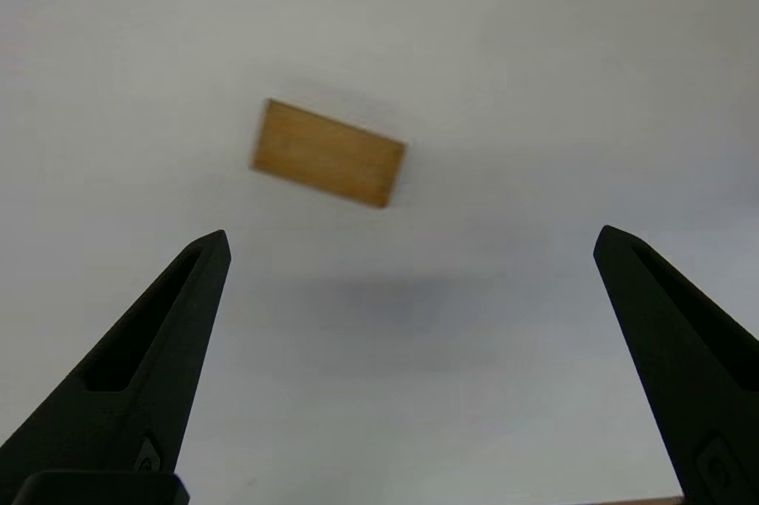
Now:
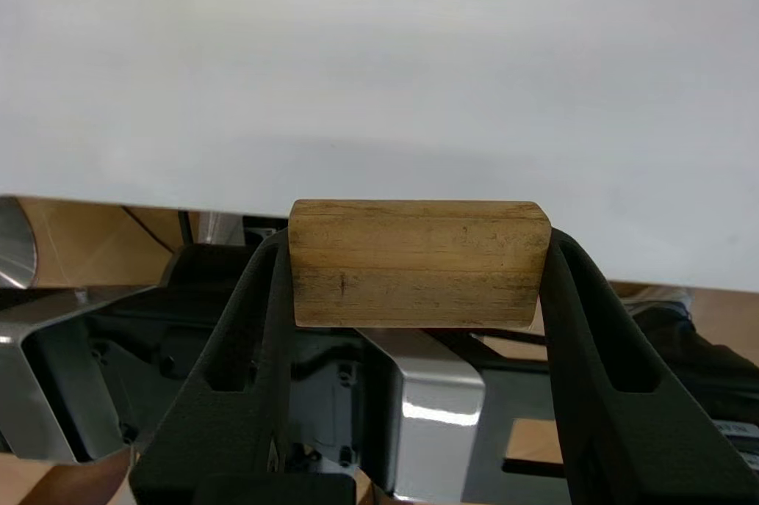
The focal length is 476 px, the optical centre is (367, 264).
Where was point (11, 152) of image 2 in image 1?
out of view
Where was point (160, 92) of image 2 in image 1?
out of view
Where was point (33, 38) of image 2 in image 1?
out of view
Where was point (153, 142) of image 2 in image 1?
out of view
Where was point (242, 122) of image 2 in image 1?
out of view
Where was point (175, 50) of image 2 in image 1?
out of view
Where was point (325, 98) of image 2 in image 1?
out of view
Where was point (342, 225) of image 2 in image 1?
out of view
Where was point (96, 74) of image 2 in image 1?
out of view
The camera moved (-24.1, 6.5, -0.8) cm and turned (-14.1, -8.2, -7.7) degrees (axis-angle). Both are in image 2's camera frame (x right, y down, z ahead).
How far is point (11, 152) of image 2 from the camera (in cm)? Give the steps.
Match in image 1: out of view, so can't triangulate
Depth by eye ≈ 27.8 cm
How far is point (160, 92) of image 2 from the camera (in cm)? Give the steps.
Match in image 1: out of view, so can't triangulate
Depth by eye ≈ 25.8 cm
